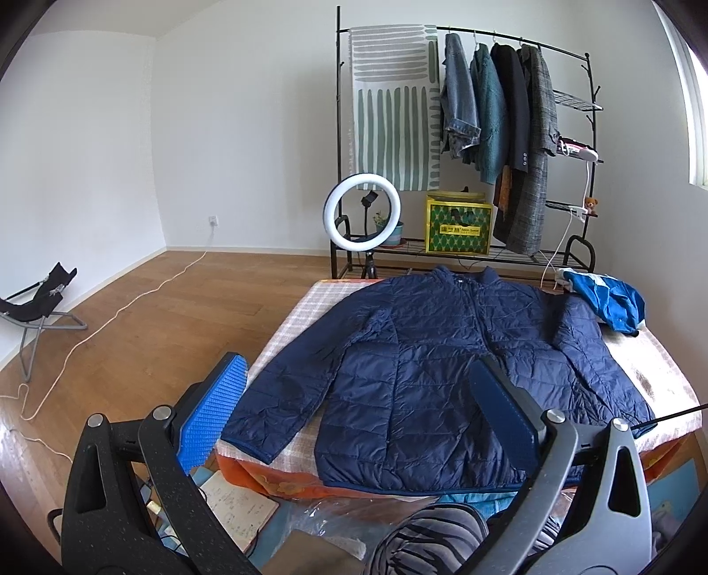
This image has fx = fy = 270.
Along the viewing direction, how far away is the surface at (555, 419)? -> 2.5 inches
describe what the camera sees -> Two gripper arms are in front of a table with a navy quilted jacket laid on it, with a clothes rack, a ring light and a folding chair in the room behind.
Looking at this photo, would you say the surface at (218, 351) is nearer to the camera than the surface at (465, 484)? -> no
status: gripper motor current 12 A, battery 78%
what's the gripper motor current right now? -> The gripper motor current is 12 A.
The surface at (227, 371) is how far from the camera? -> 3.9 inches
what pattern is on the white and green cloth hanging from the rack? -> green stripes
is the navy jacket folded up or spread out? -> spread out flat
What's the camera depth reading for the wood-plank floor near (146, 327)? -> 44.5 inches
